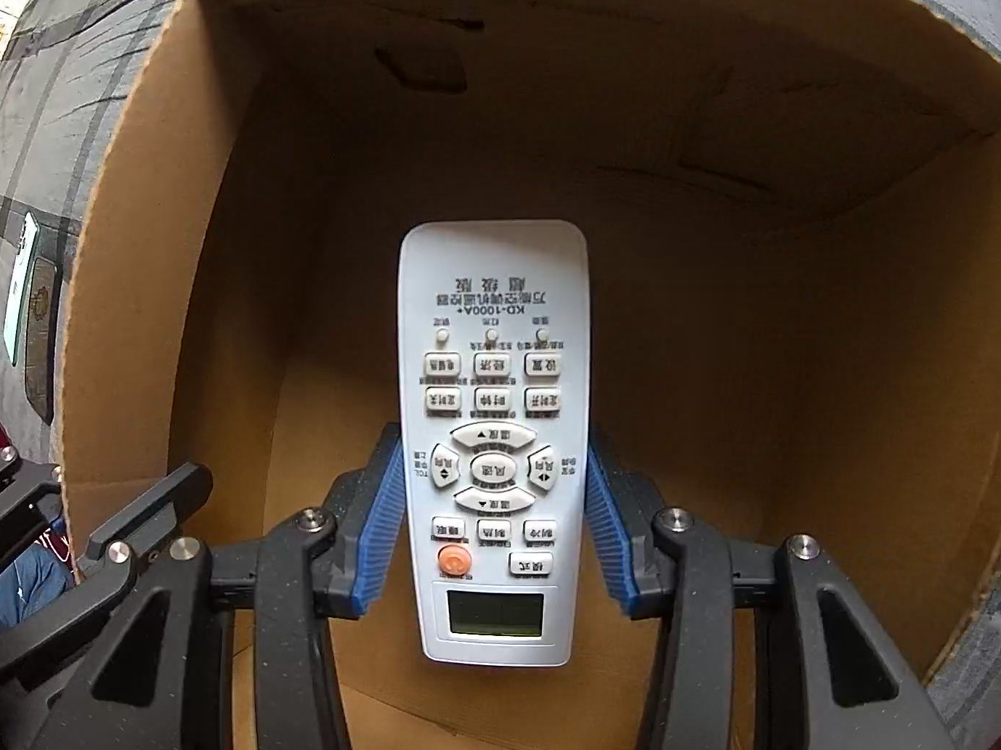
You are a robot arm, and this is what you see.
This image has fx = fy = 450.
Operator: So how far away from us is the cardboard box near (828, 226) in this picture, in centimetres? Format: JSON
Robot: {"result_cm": 13.5}
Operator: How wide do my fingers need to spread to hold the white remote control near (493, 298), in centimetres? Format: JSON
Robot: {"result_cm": 4.5}
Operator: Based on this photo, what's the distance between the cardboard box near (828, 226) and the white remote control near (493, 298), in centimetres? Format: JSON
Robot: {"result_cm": 13.6}
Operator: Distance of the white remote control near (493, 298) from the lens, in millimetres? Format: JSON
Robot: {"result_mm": 104}
